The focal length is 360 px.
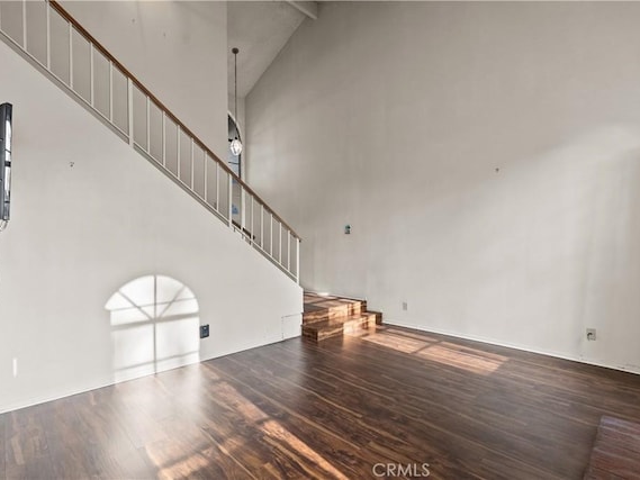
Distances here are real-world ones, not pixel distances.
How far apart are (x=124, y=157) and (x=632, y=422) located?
4.77m

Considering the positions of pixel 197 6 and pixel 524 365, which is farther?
pixel 197 6

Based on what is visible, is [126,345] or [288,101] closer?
[126,345]

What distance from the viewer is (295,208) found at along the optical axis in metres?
7.46

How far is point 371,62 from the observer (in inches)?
234

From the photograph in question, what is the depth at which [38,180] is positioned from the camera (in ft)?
10.1

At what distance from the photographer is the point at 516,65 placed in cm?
431

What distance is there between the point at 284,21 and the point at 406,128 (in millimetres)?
3687

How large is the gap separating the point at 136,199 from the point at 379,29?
4644mm

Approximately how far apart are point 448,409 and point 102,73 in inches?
216

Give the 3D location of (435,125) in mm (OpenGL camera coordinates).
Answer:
(1670, 1647, -5128)

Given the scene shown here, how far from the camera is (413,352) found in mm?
4299

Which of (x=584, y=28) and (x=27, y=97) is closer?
(x=27, y=97)

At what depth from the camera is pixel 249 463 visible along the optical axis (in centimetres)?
223

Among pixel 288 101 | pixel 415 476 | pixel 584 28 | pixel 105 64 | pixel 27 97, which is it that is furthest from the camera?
pixel 288 101

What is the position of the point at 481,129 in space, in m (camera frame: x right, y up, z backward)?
(2.12, 1.44, -4.65)

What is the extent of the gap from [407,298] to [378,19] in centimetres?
449

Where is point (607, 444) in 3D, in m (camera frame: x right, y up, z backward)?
(1.86, -1.32, -2.25)

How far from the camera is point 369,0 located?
598cm

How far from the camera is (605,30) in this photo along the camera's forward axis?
3.65 m

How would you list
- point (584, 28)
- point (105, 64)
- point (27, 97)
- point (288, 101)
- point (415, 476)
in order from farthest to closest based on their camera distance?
point (288, 101) > point (105, 64) > point (584, 28) > point (27, 97) > point (415, 476)

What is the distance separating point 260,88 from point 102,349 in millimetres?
6732

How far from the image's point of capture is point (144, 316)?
12.0 ft
